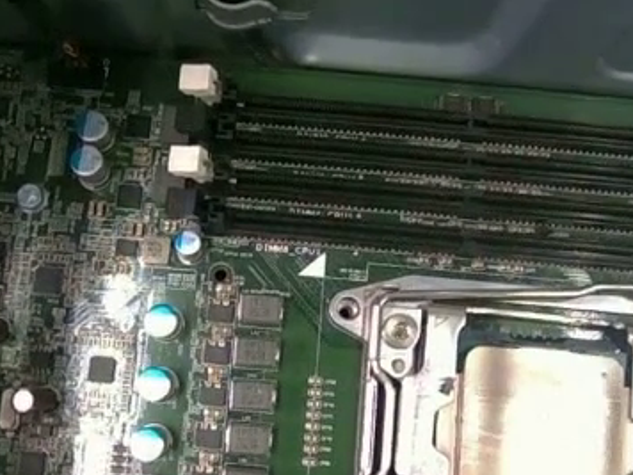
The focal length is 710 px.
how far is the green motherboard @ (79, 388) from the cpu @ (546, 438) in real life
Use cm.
11.4
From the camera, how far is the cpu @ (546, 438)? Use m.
0.165
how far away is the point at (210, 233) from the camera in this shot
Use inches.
7.1
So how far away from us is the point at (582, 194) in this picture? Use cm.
18.6
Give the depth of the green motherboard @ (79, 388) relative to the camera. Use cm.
17.1
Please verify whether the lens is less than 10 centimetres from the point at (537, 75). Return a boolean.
false
